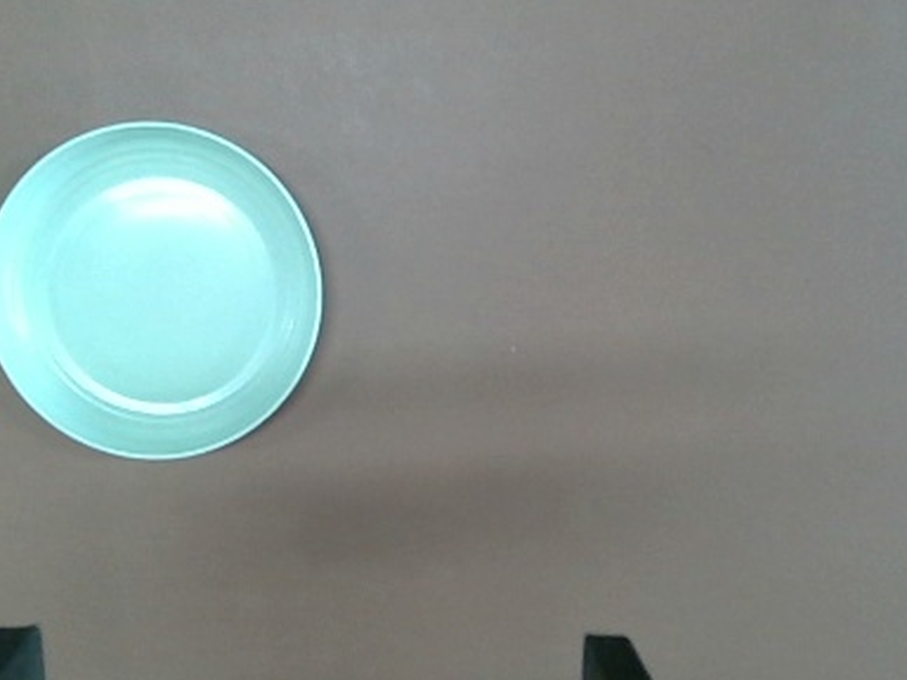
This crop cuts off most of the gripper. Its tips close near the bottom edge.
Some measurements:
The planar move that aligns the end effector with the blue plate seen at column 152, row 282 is 12.4 cm left and 3.7 cm up.
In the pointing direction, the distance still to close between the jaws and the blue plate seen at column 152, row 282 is 39.8 cm.
